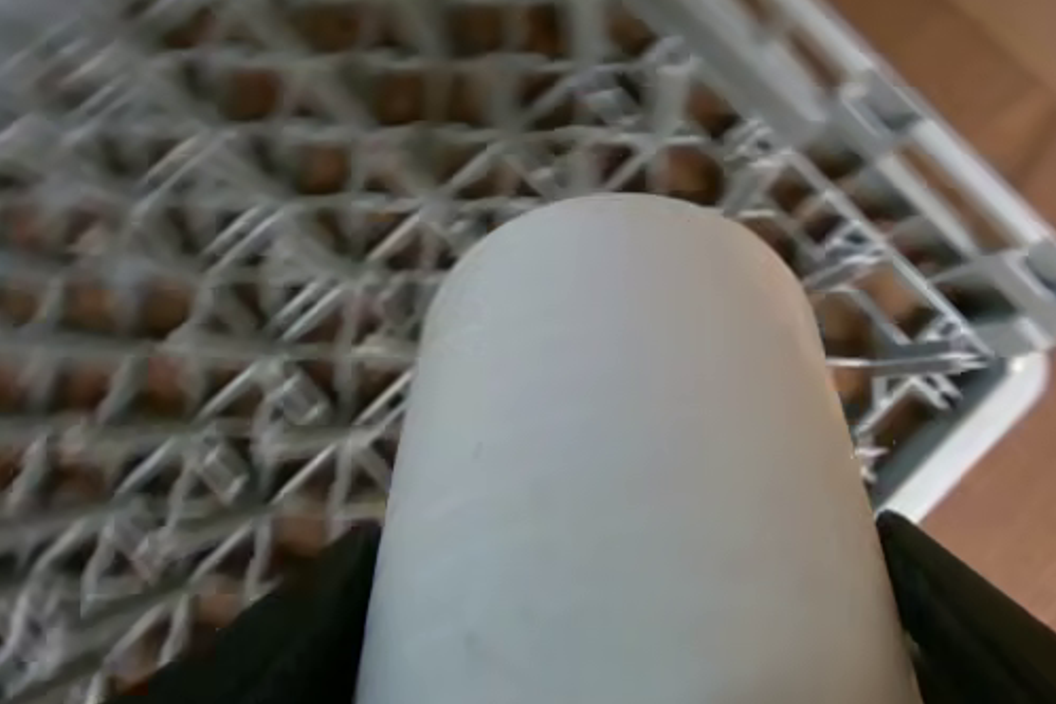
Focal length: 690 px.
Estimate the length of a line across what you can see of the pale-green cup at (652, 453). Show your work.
Real size ≈ 5.8 cm
Edges: (398, 453), (853, 453)
Size in pixels = 853 - 398 = 455 px
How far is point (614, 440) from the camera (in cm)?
7.3
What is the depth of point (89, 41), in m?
0.343
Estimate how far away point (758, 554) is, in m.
0.068
